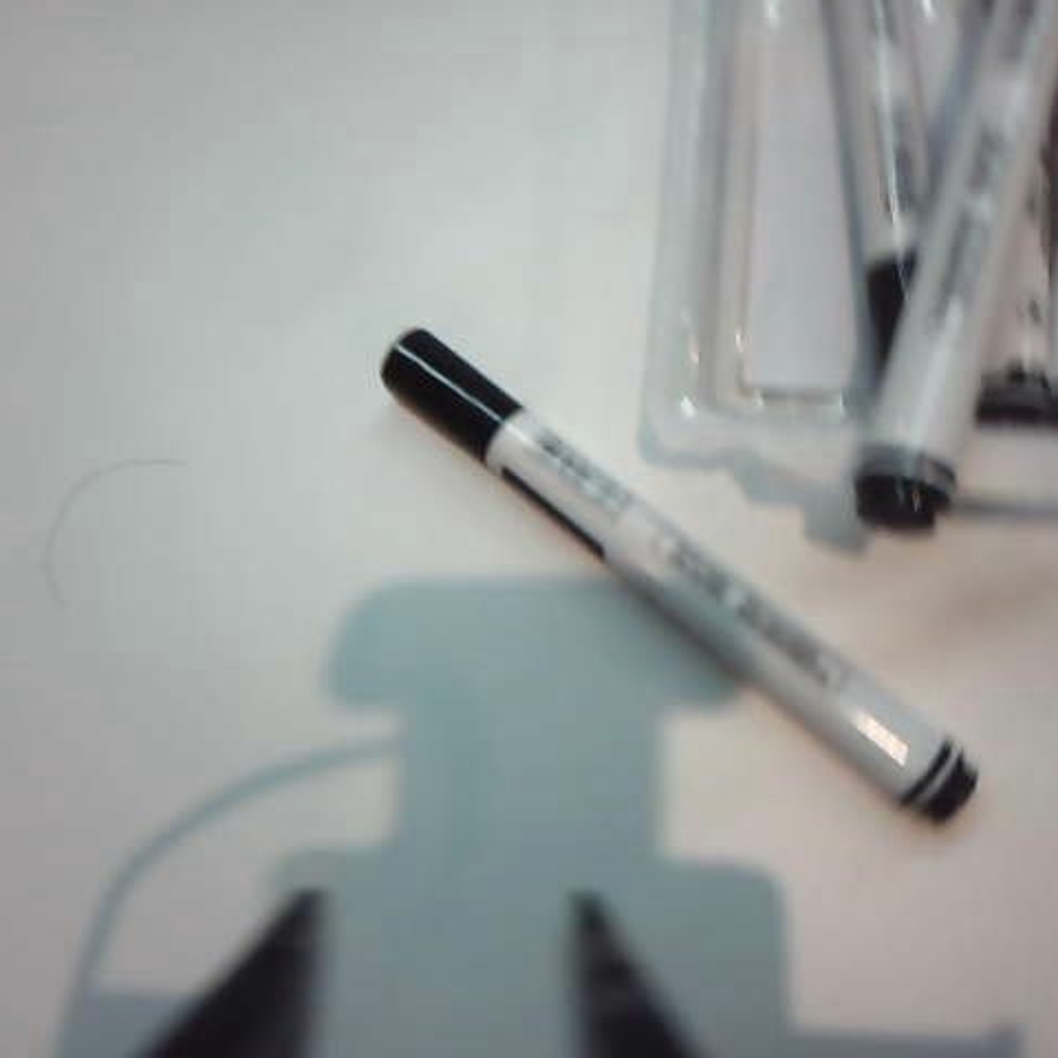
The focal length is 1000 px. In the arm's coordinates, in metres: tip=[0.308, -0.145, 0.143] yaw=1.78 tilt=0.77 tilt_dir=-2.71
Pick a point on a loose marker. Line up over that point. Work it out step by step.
Loose marker: pixel (677, 578)
Where the gripper would land: (607, 854)
Gap right in the picture ≈ 0.015 m
Gap up in the picture ≈ 0.052 m
Picture right, in the arm's axes = (cos(yaw), sin(yaw)) = (cos(1.78), sin(1.78)) = (-0.208, 0.978)
Picture up, in the arm's axes = (-sin(yaw), cos(yaw)) = (-0.978, -0.208)
Move = gap right * picture right + gap up * picture up = 0.015 * (-0.208, 0.978) + 0.052 * (-0.978, -0.208) = (-0.054, 0.004) m
Goal = tip + move = (0.308, -0.145) + (-0.054, 0.004) = (0.254, -0.141) m
Distance to move = sqrt((-0.054)^2 + 0.004^2) = 0.054 m
Lined up before moving (within 0.02 m)? 0.054 >= 0.02, so no
